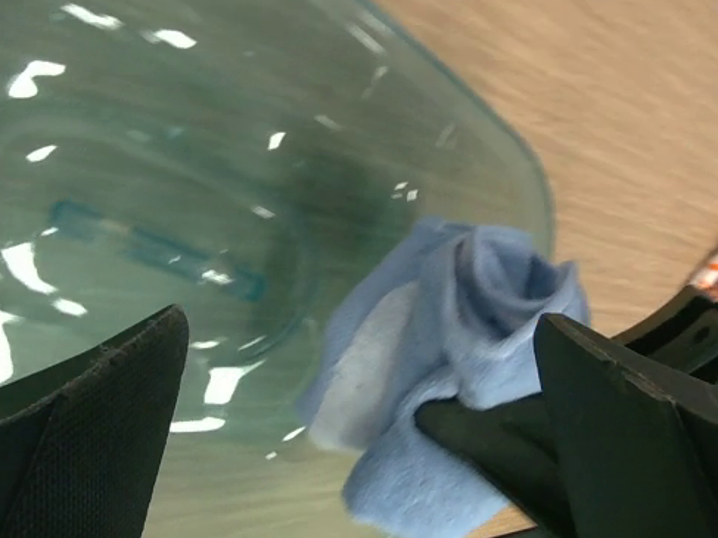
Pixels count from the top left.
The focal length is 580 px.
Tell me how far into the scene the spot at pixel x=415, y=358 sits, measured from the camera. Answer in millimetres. 228 mm
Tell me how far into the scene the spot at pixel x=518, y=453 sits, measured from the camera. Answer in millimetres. 222 mm
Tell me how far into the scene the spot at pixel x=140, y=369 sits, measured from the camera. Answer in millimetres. 121 mm
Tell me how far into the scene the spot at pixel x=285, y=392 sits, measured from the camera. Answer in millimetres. 341 mm
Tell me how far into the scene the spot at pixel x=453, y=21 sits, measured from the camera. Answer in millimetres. 338 mm
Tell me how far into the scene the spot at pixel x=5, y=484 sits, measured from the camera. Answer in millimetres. 76 mm
